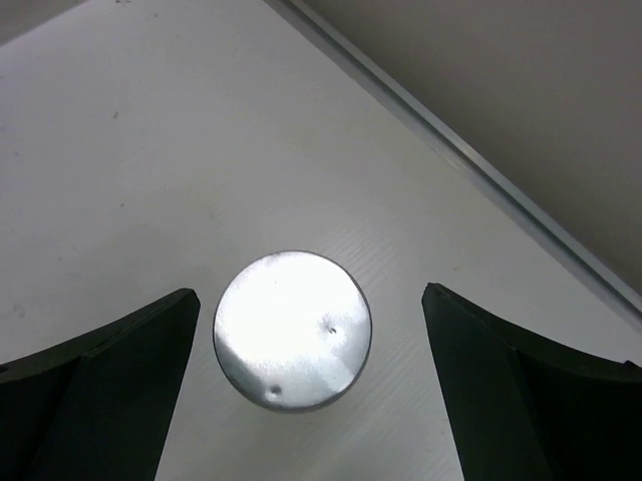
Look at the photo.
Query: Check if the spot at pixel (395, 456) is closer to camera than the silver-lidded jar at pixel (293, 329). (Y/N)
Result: N.
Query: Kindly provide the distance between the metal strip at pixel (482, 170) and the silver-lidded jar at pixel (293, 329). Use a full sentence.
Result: Taking depth into account, the metal strip at pixel (482, 170) and the silver-lidded jar at pixel (293, 329) are 268 mm apart.
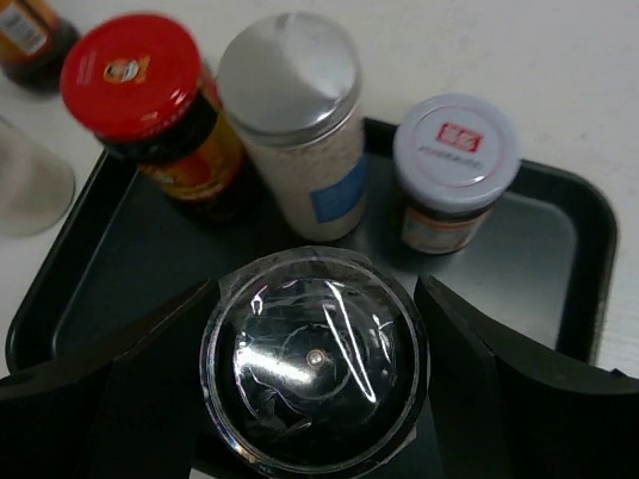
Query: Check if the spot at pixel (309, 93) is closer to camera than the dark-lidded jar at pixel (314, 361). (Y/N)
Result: N.
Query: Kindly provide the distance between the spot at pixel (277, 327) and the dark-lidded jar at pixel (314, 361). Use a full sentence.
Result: Taking depth into account, the spot at pixel (277, 327) and the dark-lidded jar at pixel (314, 361) are 13 mm apart.
